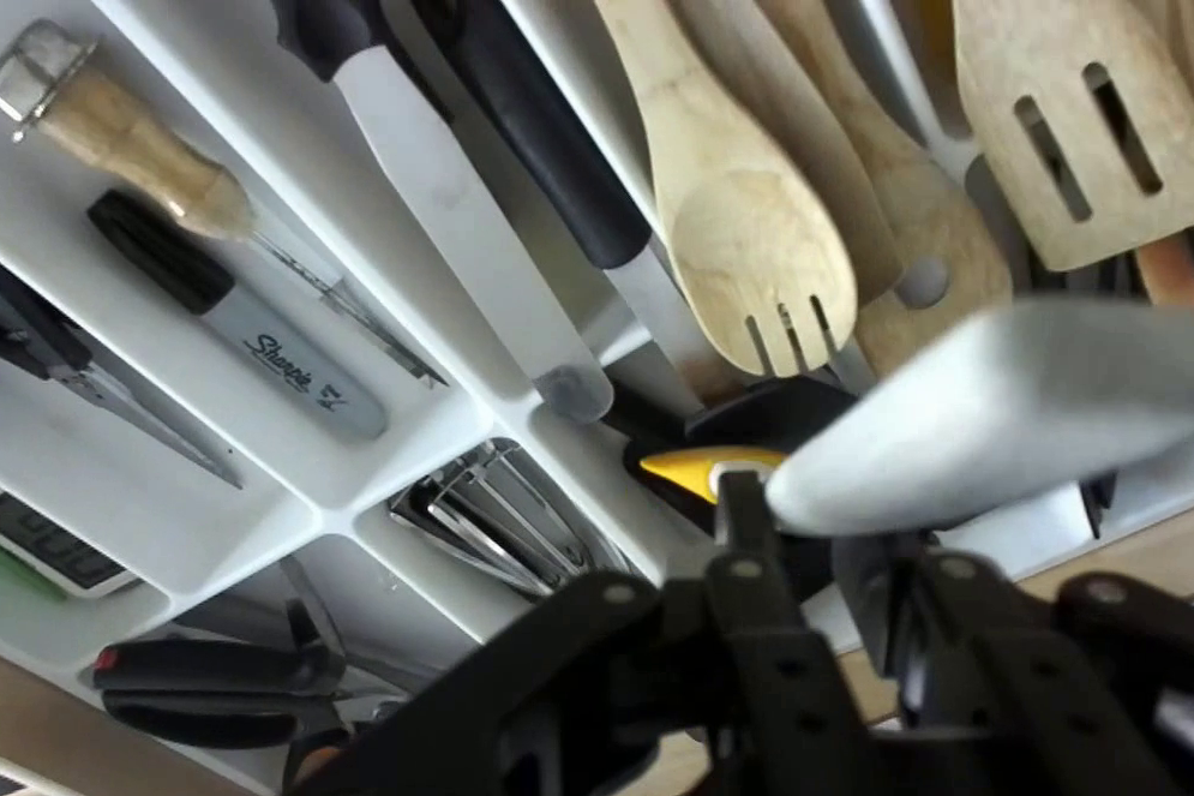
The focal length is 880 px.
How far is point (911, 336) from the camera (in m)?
0.331
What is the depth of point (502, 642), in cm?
10.8
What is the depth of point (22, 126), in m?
0.273
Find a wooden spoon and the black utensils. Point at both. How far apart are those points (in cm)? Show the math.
Wooden spoon: pixel (754, 228), depth ≈ 29.9 cm
Black utensils: pixel (778, 412), depth ≈ 36.6 cm
Offset across the image ≈ 6.4 cm
Depth offset = 36.6 - 29.9 = 6.7 cm
Total distance = √(offset across the image² + depth offset²) = √(6.4² + 6.7²) = 9.3 cm
